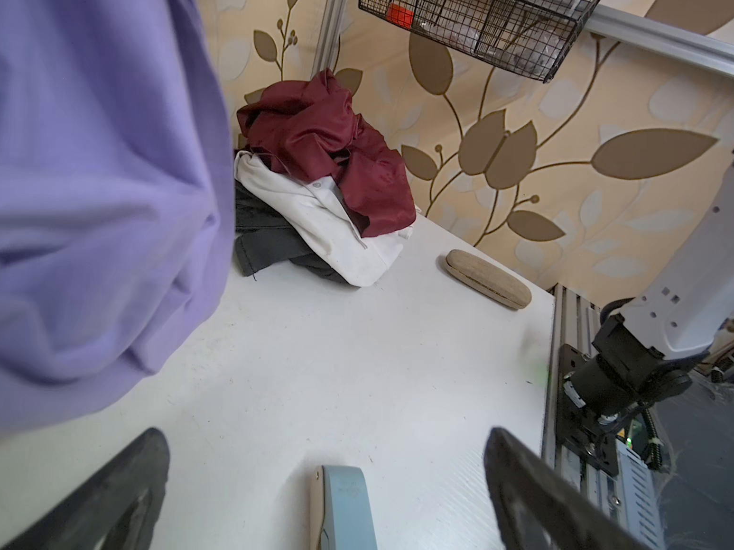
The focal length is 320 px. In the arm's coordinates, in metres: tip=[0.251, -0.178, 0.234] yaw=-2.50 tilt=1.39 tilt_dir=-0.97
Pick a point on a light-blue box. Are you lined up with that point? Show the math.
Light-blue box: pixel (344, 503)
Going straight down, the gripper lands: below the picture
Offset right in the picture ≈ 0.059 m
Offset up in the picture ≈ 0.046 m
Picture right, in the arm's axes = (cos(yaw), sin(yaw)) = (cos(-2.50), sin(-2.50)) = (-0.801, -0.598)
Picture up, in the arm's axes = (-sin(yaw), cos(yaw)) = (0.598, -0.801)
Move = offset right × picture right + offset up × picture up = 0.059 × (-0.801, -0.598) + 0.046 × (0.598, -0.801) = (-0.020, -0.072) m
New position = tip + move = (0.251, -0.178) + (-0.020, -0.072) = (0.231, -0.250) m
Length of the move = √((-0.020)² + (-0.072)²) = 0.075 m
Lined up (within 0.02 m)? 0.075 ≥ 0.02, so no
